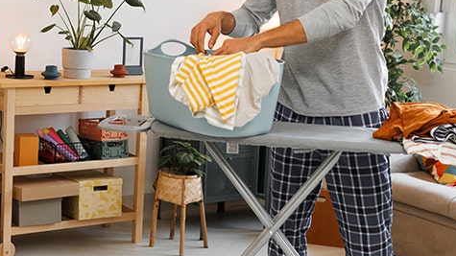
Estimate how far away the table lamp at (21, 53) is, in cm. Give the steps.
Opposite edges: (20, 32), (19, 79)
Real size: about 22.6 cm
Size in pixels = sqrt((20 - 19)^2 + (79 - 32)^2) = 47 px
Focal length: about 900 px
Distance = focal length * real size / size in pixels = 900 * 22.6 / 47 = 432.8 cm
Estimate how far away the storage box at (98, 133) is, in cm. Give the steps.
Opposite edges: (77, 134), (127, 134)
Real size: about 26.1 cm
Size in pixels = 127 - 77 = 50 px
Distance = focal length * real size / size in pixels = 900 * 26.1 / 50 = 469.8 cm
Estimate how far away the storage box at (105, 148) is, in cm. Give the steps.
Opposite edges: (82, 145), (128, 145)
Real size: about 23.6 cm
Size in pixels = 128 - 82 = 46 px
Distance = focal length * real size / size in pixels = 900 * 23.6 / 46 = 461.7 cm
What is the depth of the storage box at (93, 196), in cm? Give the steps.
Opposite edges: (64, 201), (122, 200)
Real size: about 29.1 cm
Size in pixels = sqrt((122 - 64)^2 + (201 - 200)^2) = 58 px
Distance = focal length * real size / size in pixels = 900 * 29.1 / 58 = 451.6 cm
